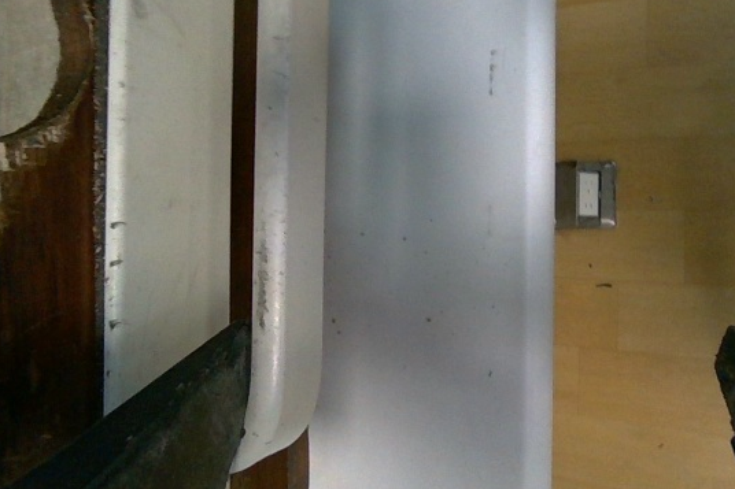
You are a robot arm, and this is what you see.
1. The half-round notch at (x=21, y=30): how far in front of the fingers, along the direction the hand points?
2cm
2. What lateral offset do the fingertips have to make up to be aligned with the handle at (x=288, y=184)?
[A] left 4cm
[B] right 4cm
A
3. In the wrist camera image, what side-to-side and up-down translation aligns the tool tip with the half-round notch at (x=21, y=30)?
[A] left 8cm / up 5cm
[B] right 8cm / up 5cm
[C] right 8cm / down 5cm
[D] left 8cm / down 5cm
A
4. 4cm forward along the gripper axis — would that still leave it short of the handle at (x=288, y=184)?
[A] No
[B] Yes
A
